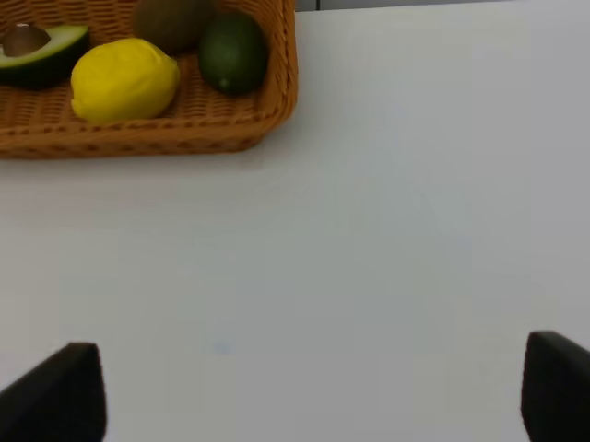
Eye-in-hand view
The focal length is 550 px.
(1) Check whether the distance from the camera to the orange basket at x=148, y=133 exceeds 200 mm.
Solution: yep
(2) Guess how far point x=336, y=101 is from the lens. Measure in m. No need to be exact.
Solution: 0.51 m
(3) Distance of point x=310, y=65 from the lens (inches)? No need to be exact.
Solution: 21 in
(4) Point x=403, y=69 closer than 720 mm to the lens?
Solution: yep
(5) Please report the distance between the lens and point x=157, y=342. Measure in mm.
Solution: 400 mm
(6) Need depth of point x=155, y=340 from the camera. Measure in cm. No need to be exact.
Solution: 40 cm
